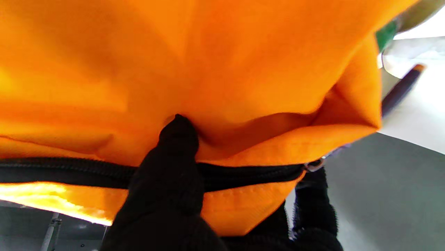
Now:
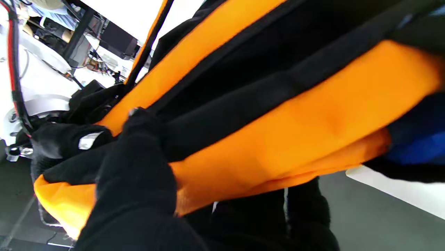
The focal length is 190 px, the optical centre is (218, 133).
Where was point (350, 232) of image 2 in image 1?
[376, 188]
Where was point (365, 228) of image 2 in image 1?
[393, 183]
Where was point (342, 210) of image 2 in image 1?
[368, 167]
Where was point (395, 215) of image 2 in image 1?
[429, 169]
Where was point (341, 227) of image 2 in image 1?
[366, 184]
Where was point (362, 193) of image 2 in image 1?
[391, 148]
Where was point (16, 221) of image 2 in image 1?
hidden
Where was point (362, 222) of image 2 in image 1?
[391, 178]
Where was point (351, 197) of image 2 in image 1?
[379, 153]
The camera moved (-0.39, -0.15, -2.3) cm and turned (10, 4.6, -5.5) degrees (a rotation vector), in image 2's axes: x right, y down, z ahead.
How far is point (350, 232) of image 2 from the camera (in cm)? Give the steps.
Match in image 1: (376, 188)
Lens distortion: small
With the camera's turn undone = (376, 188) rotated by (-10, -4.6, 5.5) degrees = (355, 236)
Parallax in x = 355 - 350 = 5 px, too small to triangulate
Estimated depth ≈ 47.3 cm
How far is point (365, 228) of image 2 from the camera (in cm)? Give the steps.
Match in image 1: (393, 183)
Lens distortion: small
With the camera's turn undone = (393, 183) rotated by (-10, -4.6, 5.5) degrees = (370, 232)
Parallax in x = 370 - 365 = 5 px, too small to triangulate
Estimated depth ≈ 46.1 cm
